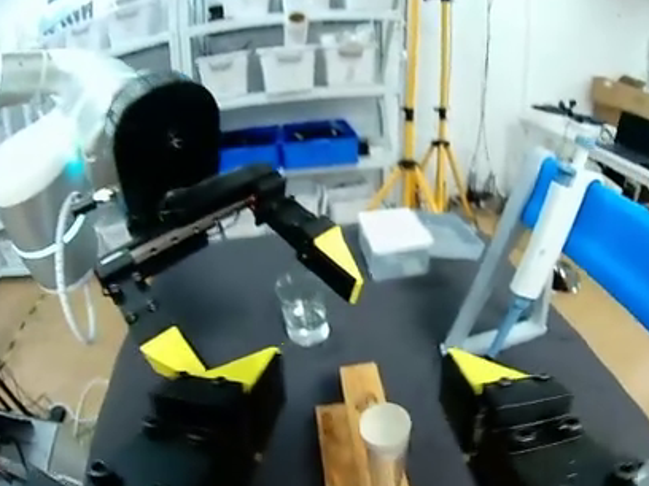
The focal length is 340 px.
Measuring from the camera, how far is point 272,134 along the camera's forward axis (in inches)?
83.25

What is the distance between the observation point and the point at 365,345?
44.0 cm

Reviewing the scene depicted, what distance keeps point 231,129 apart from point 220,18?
31.83 inches

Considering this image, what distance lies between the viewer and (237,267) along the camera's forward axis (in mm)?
630

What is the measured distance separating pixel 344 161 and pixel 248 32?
3.447ft

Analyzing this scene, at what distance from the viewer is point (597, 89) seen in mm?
2038

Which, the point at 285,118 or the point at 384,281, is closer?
the point at 384,281

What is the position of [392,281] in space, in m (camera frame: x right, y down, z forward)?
(0.113, 0.066, 0.554)

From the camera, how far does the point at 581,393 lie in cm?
30.0

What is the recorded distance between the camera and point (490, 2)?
179.7 centimetres

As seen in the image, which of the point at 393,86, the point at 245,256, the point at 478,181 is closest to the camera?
the point at 245,256

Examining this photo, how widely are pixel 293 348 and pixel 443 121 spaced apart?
178.3 cm

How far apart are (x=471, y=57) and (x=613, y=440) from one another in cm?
253.0

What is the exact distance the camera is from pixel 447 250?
0.568 m

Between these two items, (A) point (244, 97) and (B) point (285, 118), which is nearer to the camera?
(A) point (244, 97)

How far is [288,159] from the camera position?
5.666 ft

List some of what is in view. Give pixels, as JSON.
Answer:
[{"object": "glass beaker", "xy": [301, 310]}]

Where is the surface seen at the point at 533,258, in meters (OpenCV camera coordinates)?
(0.170, 0.013, 0.237)
